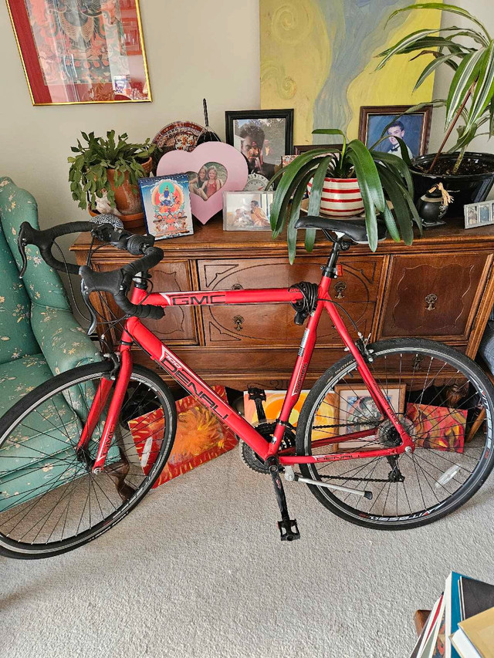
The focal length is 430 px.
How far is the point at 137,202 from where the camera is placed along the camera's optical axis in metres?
1.53

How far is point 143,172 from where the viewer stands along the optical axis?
4.75ft

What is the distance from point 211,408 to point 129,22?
1.39 metres

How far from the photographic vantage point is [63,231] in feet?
3.85

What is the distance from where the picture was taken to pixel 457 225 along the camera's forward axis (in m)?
1.48

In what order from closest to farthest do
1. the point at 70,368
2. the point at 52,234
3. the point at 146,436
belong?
the point at 52,234, the point at 70,368, the point at 146,436

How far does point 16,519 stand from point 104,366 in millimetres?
813

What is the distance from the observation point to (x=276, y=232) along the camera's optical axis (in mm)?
1382

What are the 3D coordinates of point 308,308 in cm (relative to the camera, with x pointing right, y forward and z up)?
(18, 129, 6)

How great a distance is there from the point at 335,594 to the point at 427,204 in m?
1.29

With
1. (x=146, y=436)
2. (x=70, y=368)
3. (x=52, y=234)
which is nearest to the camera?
(x=52, y=234)

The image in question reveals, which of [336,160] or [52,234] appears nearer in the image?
[52,234]

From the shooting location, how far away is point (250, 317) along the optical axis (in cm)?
160

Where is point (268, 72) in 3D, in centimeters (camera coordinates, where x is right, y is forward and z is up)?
(8, 158, 93)

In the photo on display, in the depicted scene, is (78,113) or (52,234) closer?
(52,234)

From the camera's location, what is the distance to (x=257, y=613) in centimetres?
133

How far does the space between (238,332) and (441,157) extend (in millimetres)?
972

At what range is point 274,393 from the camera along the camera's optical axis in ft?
5.80

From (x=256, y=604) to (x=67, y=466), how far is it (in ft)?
2.46

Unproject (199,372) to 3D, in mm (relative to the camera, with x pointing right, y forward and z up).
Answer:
(-190, 1741, -173)

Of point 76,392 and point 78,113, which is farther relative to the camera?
point 78,113

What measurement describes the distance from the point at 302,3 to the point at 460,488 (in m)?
1.78

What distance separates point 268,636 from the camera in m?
1.27
